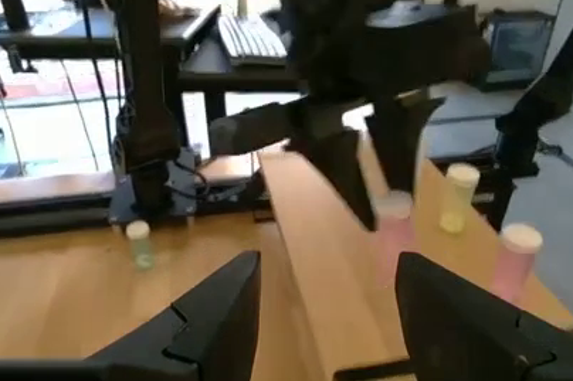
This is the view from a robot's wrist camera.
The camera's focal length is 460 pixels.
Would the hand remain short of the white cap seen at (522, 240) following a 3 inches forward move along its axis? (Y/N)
Y

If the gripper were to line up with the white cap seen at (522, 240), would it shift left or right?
right

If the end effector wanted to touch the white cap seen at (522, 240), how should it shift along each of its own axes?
right 6.1 inches, down 3.4 inches, forward 7.8 inches

